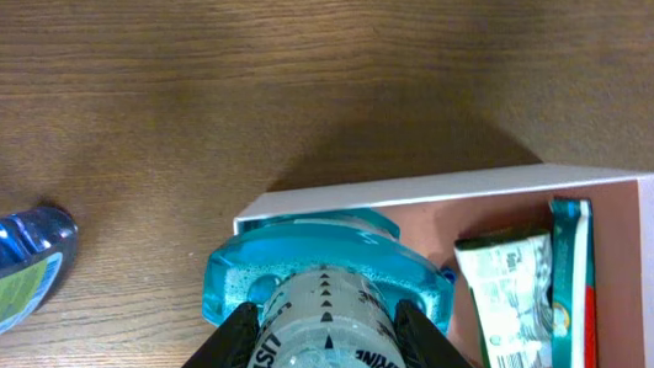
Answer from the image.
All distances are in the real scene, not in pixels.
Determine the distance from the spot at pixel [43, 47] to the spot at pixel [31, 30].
Roughly 1.3 cm.
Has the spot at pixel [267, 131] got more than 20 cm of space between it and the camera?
Yes.
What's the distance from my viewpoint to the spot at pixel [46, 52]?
Roughly 26.0 cm.
